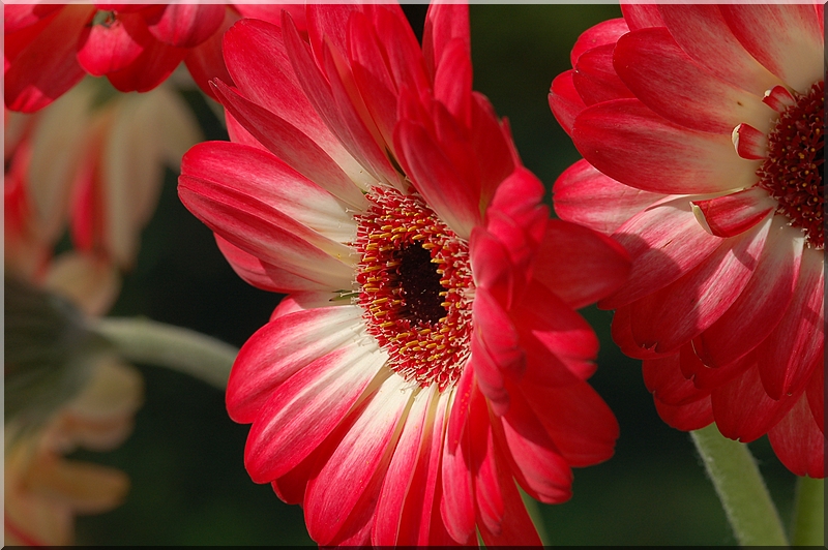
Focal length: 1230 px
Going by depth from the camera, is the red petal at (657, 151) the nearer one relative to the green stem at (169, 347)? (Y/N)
Y
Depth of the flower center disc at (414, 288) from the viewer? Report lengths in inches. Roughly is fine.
Somewhere near 8 in.
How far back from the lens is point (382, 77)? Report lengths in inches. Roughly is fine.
The depth is 7 in.
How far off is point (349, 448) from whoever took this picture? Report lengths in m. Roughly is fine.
About 0.19 m.
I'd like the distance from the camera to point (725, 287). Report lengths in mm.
Roughly 169 mm.
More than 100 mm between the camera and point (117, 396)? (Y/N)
Y
